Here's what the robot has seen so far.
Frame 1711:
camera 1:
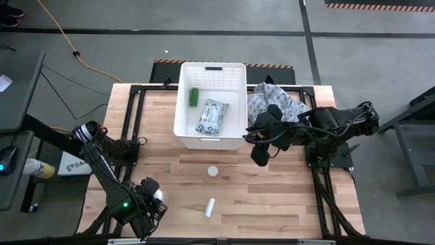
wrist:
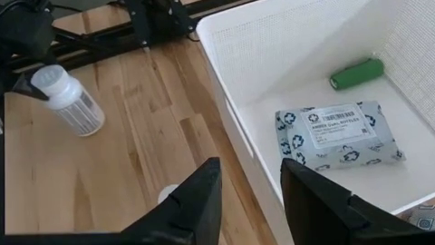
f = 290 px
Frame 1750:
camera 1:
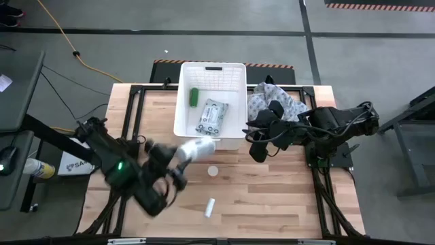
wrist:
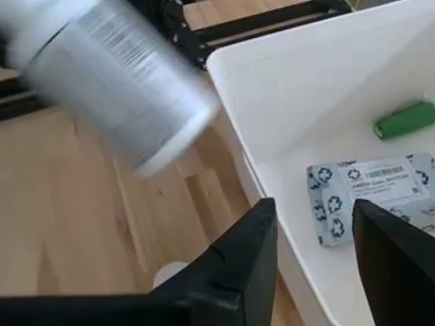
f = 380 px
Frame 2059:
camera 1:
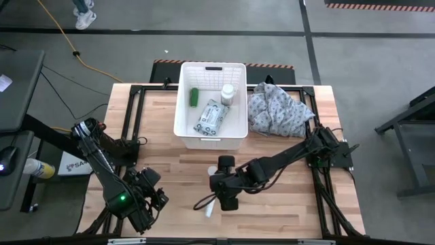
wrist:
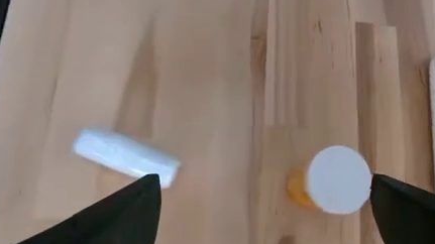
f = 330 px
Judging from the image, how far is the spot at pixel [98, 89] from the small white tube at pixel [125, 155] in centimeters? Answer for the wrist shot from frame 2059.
7.0
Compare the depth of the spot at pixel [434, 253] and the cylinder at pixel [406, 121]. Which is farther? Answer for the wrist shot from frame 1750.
cylinder at pixel [406, 121]
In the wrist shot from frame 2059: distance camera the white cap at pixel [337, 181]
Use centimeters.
21.0
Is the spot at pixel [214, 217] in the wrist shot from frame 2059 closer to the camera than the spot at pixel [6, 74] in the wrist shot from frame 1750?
yes
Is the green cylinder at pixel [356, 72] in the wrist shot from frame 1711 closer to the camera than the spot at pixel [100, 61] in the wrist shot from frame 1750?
no
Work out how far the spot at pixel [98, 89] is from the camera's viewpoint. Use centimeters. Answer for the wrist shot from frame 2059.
28.4
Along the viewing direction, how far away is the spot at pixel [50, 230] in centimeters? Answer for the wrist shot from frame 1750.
54.4
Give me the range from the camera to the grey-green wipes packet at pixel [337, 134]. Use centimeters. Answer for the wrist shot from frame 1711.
46.3
